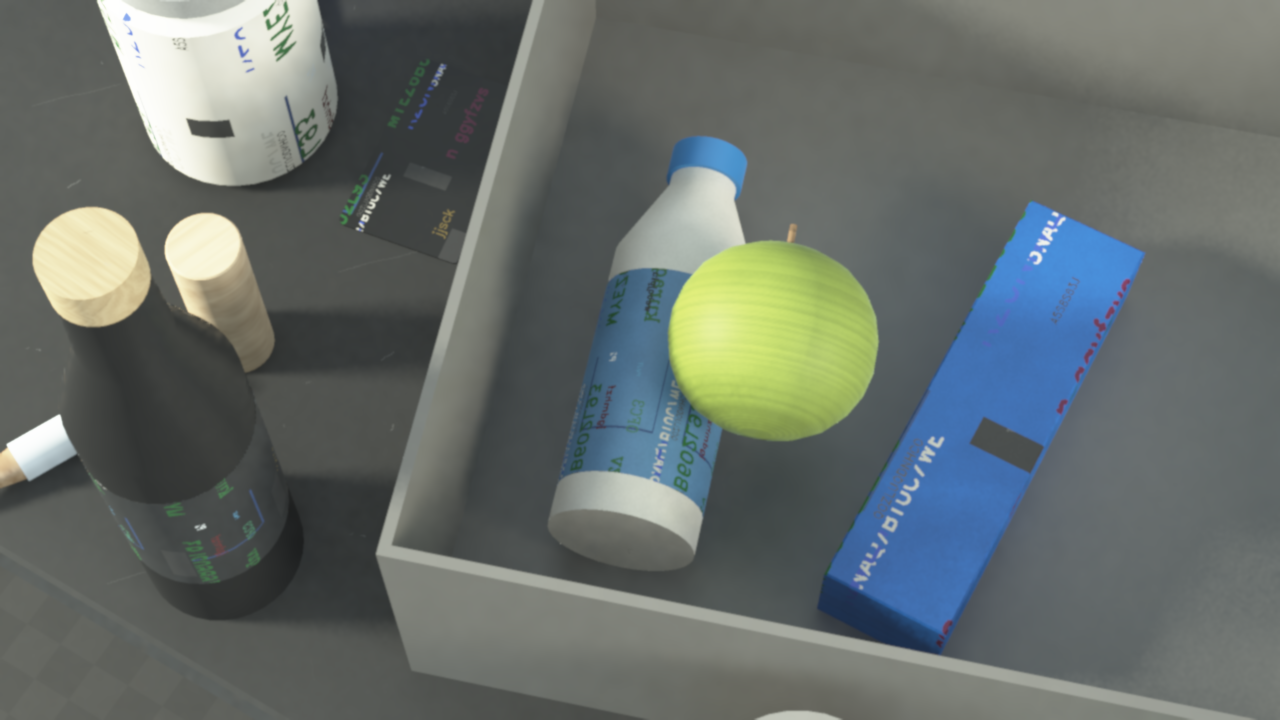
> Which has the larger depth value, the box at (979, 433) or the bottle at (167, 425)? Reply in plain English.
For the box at (979, 433) versus the bottle at (167, 425), the deeper object is the box.
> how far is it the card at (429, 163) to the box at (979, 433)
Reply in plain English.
Taking depth into account, the card at (429, 163) and the box at (979, 433) are 25.7 cm apart.
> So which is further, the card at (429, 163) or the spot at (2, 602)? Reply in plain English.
As for the card at (429, 163) and the spot at (2, 602), the farther away is the spot at (2, 602).
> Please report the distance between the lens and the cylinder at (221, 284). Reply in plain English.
The camera sees the cylinder at (221, 284) at a depth of 80.2 cm.
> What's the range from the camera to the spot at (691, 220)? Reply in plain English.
Seen from the camera, the spot at (691, 220) lies at a depth of 83.4 cm.
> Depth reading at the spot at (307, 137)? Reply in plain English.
From the viewpoint of this photo, the spot at (307, 137) is 89.2 cm away.
